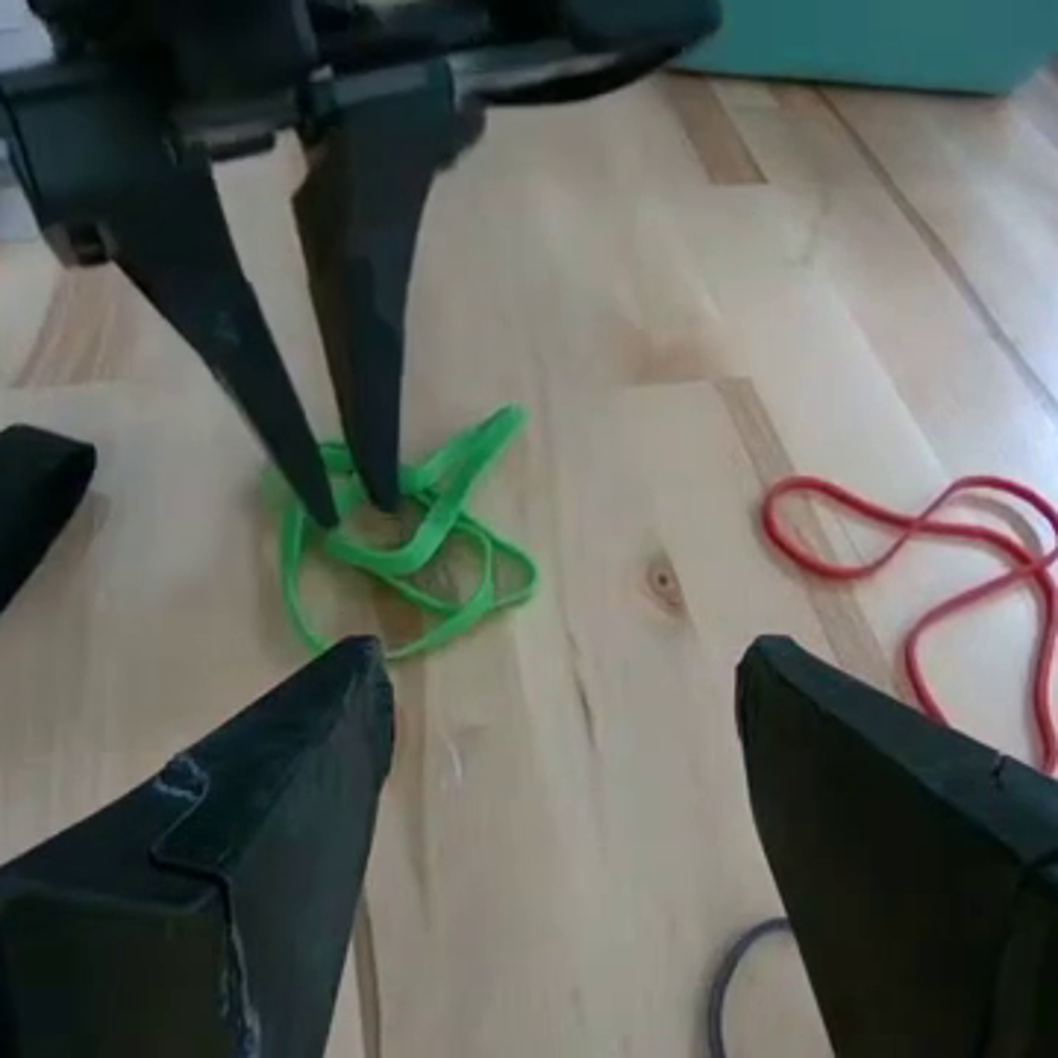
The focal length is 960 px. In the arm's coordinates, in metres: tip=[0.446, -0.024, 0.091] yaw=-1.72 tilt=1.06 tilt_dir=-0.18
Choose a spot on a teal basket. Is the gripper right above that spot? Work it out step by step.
Teal basket: at (947, 45)
Going straight down, the gripper lands at: (513, 940)
Gap right in the picture ≈ 0.173 m
Gap up in the picture ≈ 0.328 m
Picture right, in the arm's axes = (cos(yaw), sin(yaw)) = (cos(-1.72), sin(-1.72)) = (-0.149, -0.989)
Picture up, in the arm's axes = (-sin(yaw), cos(yaw)) = (0.989, -0.149)
Move = gap right * picture right + gap up * picture up = 0.173 * (-0.149, -0.989) + 0.328 * (0.989, -0.149) = (0.299, -0.220) m
New position = tip + move = (0.446, -0.024) + (0.299, -0.220) = (0.745, -0.244) m
Distance to move = sqrt(0.299^2 + (-0.220)^2) = 0.371 m
Lined up (within 0.02 m)? 0.371 >= 0.02, so no
